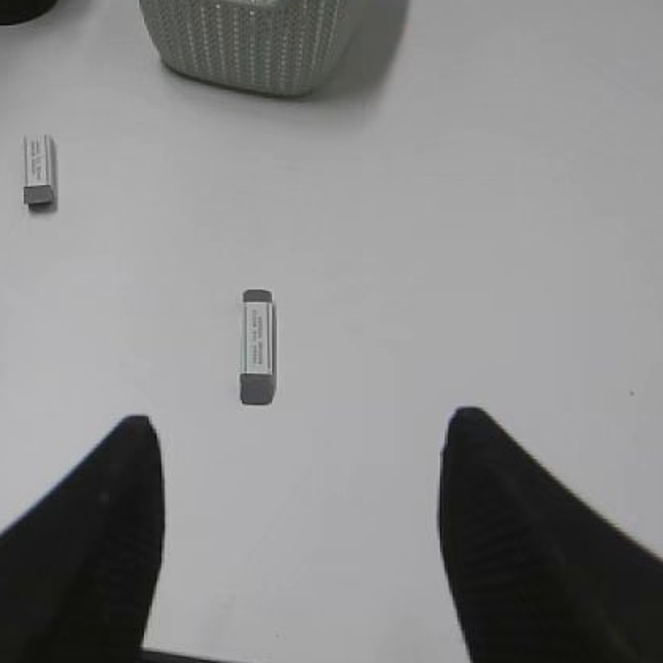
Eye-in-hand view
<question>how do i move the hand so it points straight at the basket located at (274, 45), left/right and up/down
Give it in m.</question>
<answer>left: 0.013 and up: 0.022</answer>
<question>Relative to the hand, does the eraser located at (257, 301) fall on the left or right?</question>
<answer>left</answer>
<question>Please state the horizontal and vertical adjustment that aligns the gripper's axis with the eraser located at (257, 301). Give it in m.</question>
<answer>left: 0.022 and down: 0.093</answer>
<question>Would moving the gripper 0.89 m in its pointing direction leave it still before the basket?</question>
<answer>no</answer>
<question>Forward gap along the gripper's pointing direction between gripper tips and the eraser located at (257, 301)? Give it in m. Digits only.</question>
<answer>0.276</answer>
